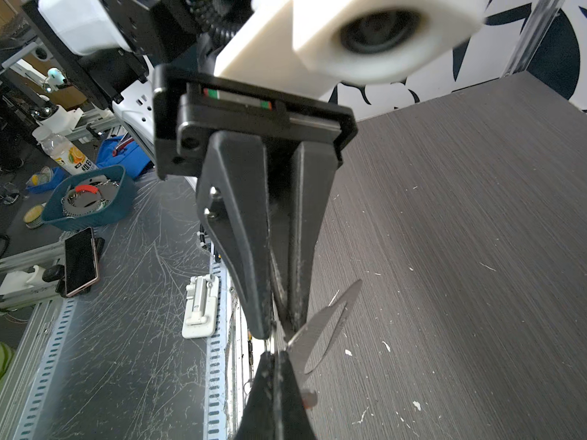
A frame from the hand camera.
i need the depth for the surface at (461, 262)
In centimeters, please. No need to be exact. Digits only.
45
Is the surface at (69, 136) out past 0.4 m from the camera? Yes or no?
yes
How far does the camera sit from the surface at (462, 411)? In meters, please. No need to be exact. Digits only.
0.35
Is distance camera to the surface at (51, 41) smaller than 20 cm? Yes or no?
no
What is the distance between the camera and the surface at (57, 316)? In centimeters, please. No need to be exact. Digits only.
52
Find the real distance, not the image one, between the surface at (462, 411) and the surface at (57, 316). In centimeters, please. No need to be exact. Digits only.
78
